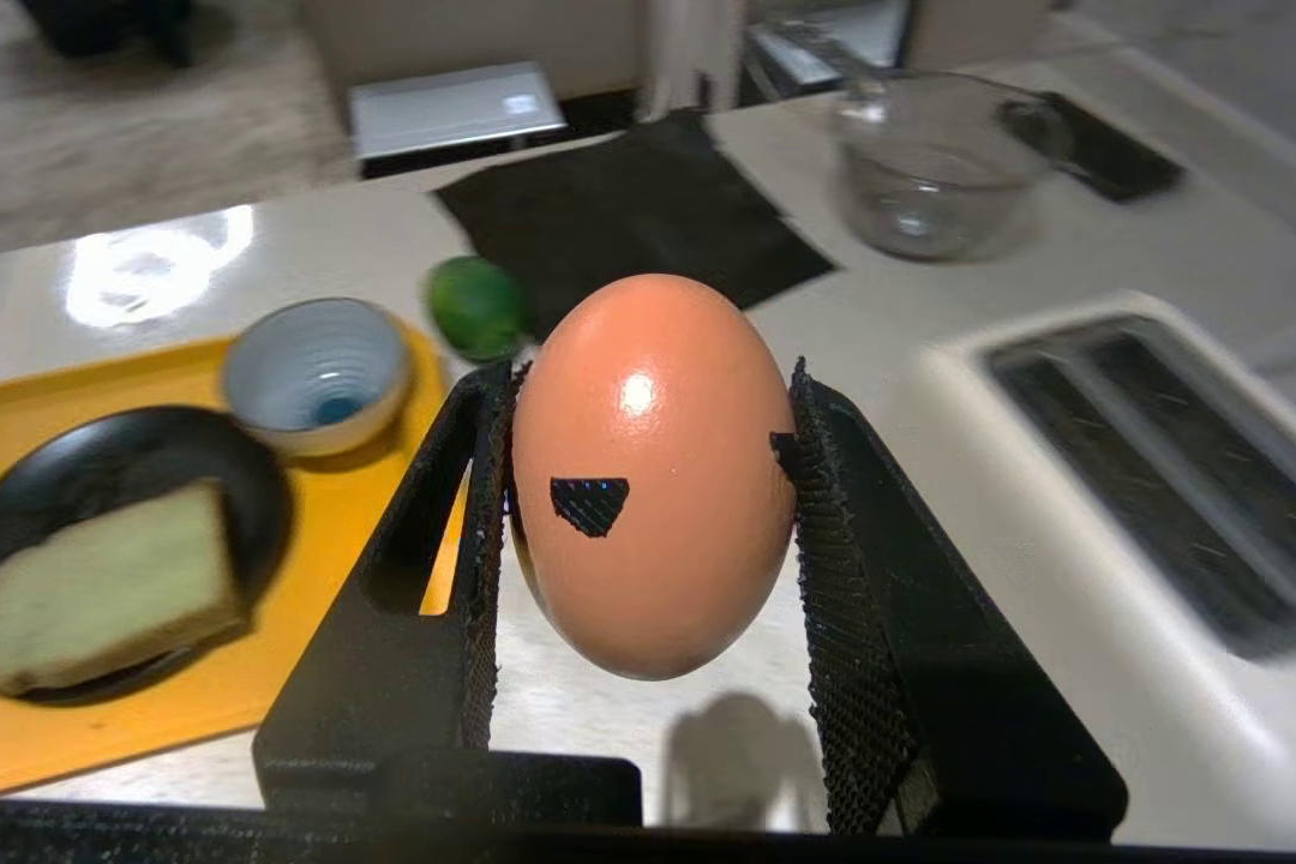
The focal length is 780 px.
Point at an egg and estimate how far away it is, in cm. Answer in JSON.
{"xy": [651, 511], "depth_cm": 9.5}
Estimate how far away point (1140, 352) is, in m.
0.333
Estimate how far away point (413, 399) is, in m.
0.507
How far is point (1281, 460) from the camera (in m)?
0.293
